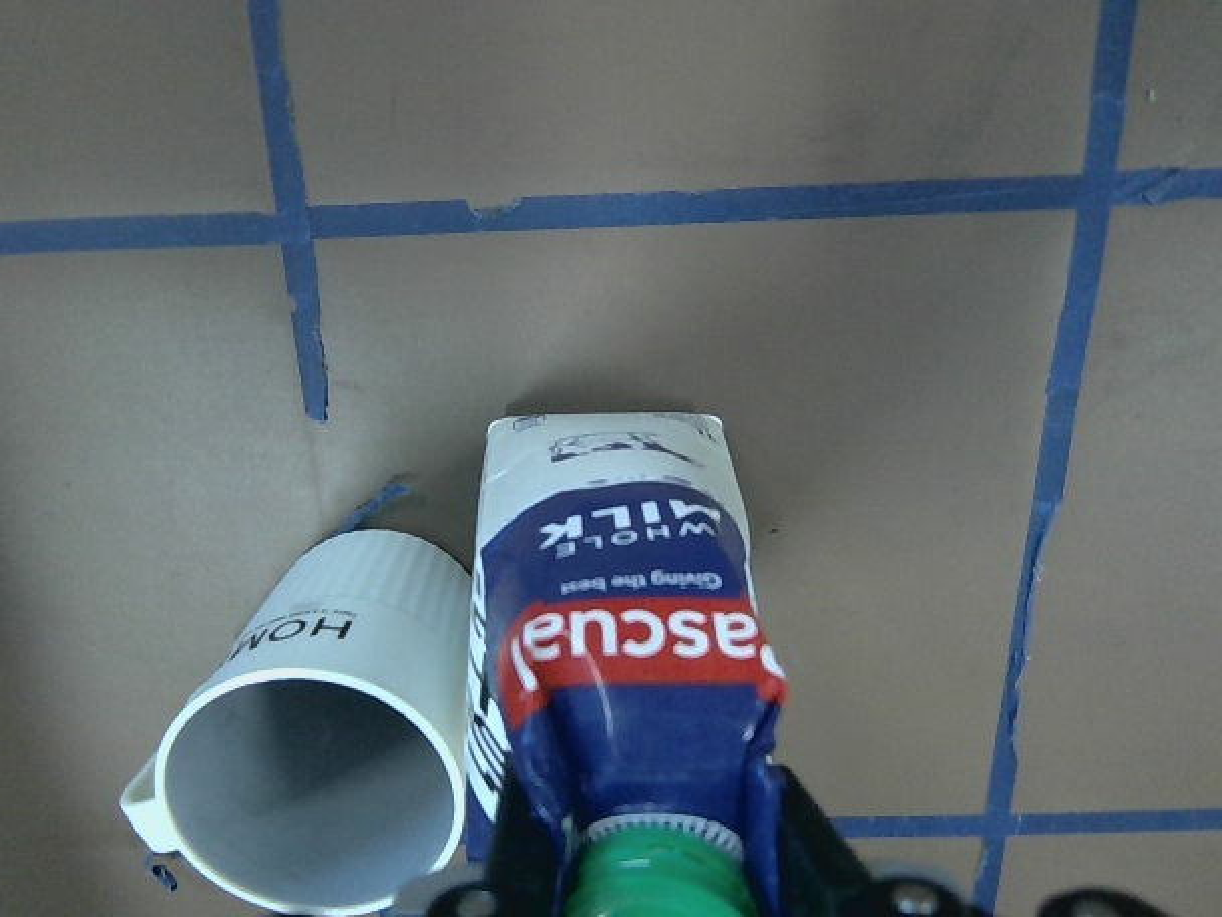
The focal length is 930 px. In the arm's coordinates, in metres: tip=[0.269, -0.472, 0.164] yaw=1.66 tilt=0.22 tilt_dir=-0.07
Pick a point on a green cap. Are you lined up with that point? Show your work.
Green cap: pixel (662, 895)
Where the gripper would land: (635, 503)
Error right in the image ≈ 0.000 m
Error up in the image ≈ 0.012 m (measured parallel to the ground, though from here the point appears below the landing spot)
Image right, in the arm's axes = (cos(yaw), sin(yaw)) = (cos(1.66), sin(1.66)) = (-0.089, 0.996)
Image up, in the arm's axes = (-sin(yaw), cos(yaw)) = (-0.996, -0.089)
Move = error right · image right + error up · image up = 0.000 · (-0.089, 0.996) + 0.012 · (-0.996, -0.089) = (-0.012, -0.001) m
New position = tip + move = (0.269, -0.472) + (-0.012, -0.001) = (0.257, -0.473) m
Distance to move = √((-0.012)² + (-0.001)²) = 0.012 m
Lined up (within 0.02 m)? 0.012 < 0.02, so yes
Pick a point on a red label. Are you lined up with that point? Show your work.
Red label: pixel (662, 638)
Where the gripper would land: (635, 503)
Error right in the image ≈ 0.001 m
Error up in the image ≈ 0.034 m (measured parallel to the ground, though from here the point appears below the landing spot)
Image right, in the arm's axes = (cos(yaw), sin(yaw)) = (cos(1.66), sin(1.66)) = (-0.089, 0.996)
Image up, in the arm's axes = (-sin(yaw), cos(yaw)) = (-0.996, -0.089)
Move = error right · image right + error up · image up = 0.001 · (-0.089, 0.996) + 0.034 · (-0.996, -0.089) = (-0.034, -0.002) m
New position = tip + move = (0.269, -0.472) + (-0.034, -0.002) = (0.235, -0.474) m
Distance to move = √((-0.034)² + (-0.002)²) = 0.034 m
Lined up (within 0.02 m)? 0.034 ≥ 0.02, so no
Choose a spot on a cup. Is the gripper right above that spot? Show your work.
Cup: pixel (304, 779)
Where the gripper would land: (635, 503)
Error right in the image ≈ -0.110 m
Error up in the image ≈ -0.081 m
Image right, in the arm's axes = (cos(yaw), sin(yaw)) = (cos(1.66), sin(1.66)) = (-0.089, 0.996)
Image up, in the arm's axes = (-sin(yaw), cos(yaw)) = (-0.996, -0.089)
Move = error right · image right + error up · image up = -0.110 · (-0.089, 0.996) + (-0.081) · (-0.996, -0.089) = (0.090, -0.102) m
New position = tip + move = (0.269, -0.472) + (0.090, -0.102) = (0.359, -0.574) m
Distance to move = √(0.090² + (-0.102)²) = 0.136 m
Lined up (within 0.02 m)? 0.136 ≥ 0.02, so no
